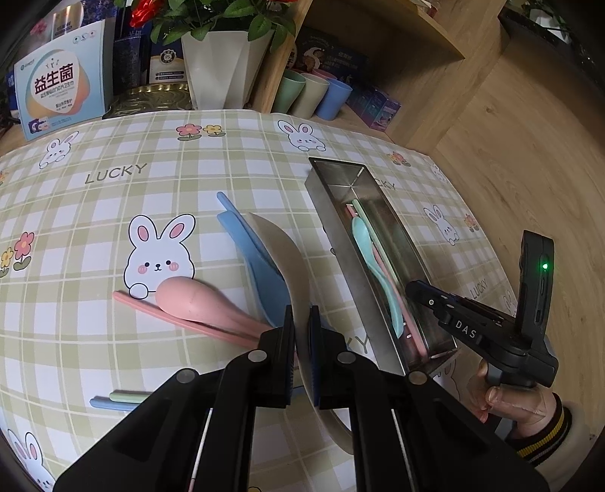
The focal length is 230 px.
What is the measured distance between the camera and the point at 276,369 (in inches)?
2.95

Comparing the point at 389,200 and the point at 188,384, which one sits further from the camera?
the point at 389,200

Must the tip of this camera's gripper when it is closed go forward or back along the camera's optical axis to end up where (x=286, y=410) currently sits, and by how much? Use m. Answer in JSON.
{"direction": "forward", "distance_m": 0.027}

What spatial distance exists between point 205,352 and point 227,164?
233mm

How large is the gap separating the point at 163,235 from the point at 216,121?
24.6 cm

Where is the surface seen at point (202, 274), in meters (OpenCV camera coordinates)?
(-0.089, 0.021, 0.197)

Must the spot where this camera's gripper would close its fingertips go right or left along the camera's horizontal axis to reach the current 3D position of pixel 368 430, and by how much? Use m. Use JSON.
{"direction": "right", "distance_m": 0.018}

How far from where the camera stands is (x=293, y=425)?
152 millimetres

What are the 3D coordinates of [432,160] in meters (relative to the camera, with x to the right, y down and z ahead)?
(0.418, -0.290, 0.615)

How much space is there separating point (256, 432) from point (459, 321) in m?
0.18

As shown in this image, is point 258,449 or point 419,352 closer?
point 258,449

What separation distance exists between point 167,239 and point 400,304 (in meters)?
0.26

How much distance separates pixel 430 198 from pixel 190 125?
0.49m

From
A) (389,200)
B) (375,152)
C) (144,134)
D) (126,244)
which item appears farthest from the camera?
(375,152)

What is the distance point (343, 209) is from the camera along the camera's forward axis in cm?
31.0

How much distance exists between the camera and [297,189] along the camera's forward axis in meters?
0.30

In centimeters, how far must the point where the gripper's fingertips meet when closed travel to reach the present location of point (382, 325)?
10.1

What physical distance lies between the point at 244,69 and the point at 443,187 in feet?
1.79

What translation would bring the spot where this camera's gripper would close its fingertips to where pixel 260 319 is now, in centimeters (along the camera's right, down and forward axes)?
(-3.5, 2.5, 6.4)

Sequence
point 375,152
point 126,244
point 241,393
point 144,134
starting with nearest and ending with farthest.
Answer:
point 241,393 < point 126,244 < point 144,134 < point 375,152

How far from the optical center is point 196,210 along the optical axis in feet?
0.76

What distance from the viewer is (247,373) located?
2.72 inches

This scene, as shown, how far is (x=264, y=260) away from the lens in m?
0.21

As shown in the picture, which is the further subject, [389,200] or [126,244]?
[389,200]

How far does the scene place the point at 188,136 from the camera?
11.60 inches

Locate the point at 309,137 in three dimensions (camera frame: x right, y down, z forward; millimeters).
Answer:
(16, -213, 398)

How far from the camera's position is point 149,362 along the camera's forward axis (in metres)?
0.14
